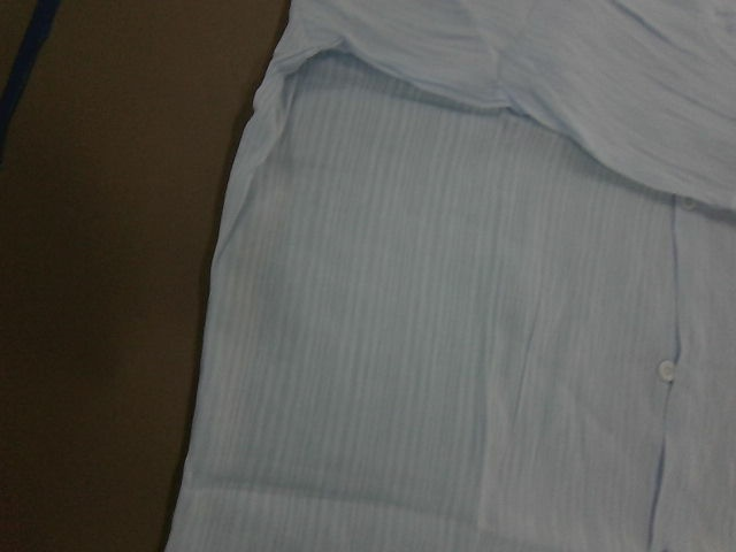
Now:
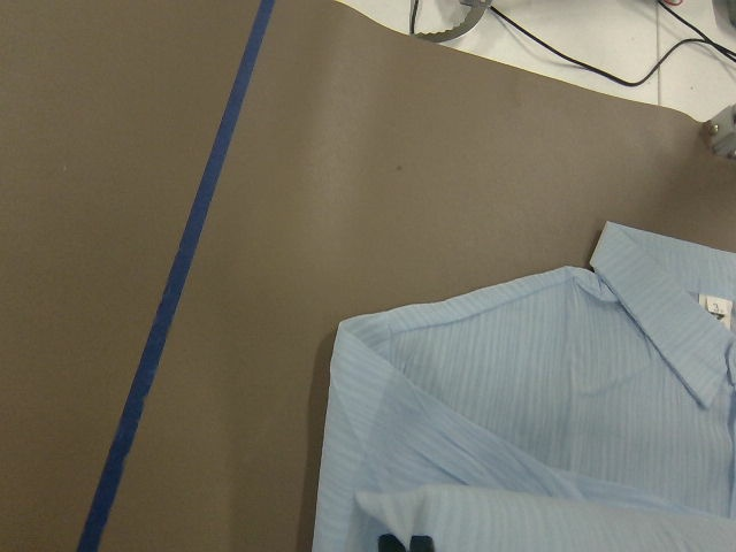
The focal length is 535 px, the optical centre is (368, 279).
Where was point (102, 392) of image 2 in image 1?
out of view
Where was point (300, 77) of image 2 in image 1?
out of view
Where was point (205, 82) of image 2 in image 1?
out of view
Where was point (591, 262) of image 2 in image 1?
out of view
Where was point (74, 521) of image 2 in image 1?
out of view
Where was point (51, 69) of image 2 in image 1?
out of view
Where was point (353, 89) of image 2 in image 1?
out of view
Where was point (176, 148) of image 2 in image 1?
out of view
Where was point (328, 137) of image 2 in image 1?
out of view
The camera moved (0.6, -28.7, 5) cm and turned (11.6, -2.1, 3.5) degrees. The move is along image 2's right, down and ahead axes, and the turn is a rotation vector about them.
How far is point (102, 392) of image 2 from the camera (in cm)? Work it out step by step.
Match in image 1: out of view, so can't triangulate
Estimated depth ≈ 29.0 cm
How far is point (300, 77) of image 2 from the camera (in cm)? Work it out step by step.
Match in image 1: out of view, so can't triangulate
Estimated depth ≈ 38.0 cm
